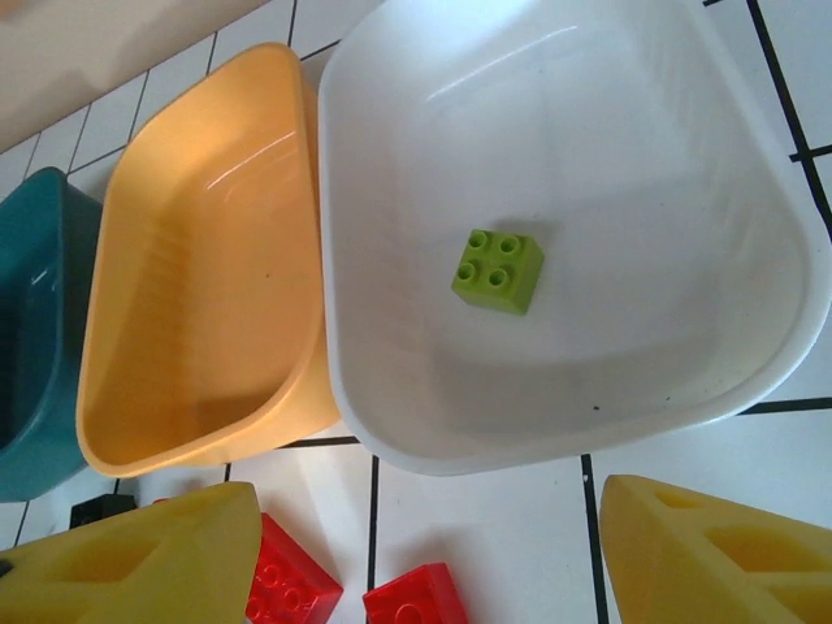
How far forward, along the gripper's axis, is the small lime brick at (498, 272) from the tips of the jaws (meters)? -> 0.143 m.
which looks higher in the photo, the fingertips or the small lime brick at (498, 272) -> The small lime brick at (498, 272).
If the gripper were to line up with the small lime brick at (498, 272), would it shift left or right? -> Right.
